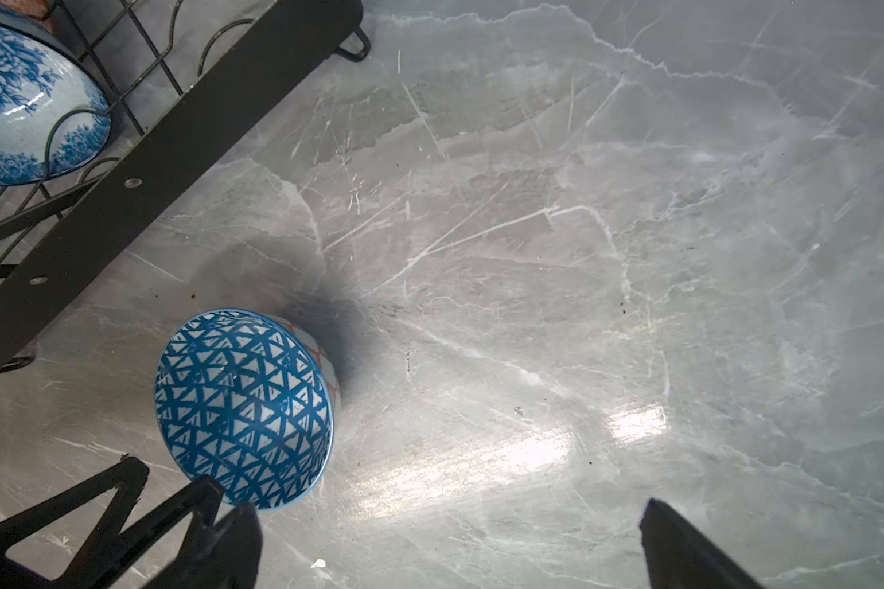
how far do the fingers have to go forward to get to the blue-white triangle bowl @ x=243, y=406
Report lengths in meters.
0.15
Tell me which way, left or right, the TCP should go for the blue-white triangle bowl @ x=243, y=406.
left
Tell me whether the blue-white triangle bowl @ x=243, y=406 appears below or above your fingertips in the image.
above
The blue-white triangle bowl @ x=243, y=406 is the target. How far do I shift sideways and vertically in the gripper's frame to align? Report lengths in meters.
left by 0.14, then down by 0.10
